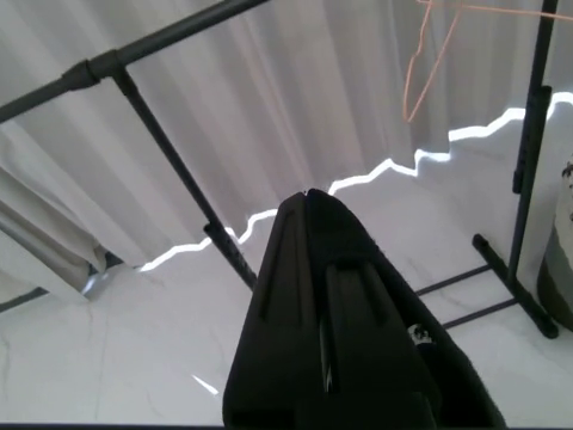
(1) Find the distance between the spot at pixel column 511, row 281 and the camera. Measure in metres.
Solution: around 1.26 metres
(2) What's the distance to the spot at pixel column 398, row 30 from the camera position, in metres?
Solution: around 1.33 metres
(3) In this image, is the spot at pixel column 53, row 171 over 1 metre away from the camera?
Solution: yes
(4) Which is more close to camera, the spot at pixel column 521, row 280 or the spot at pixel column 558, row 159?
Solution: the spot at pixel column 521, row 280
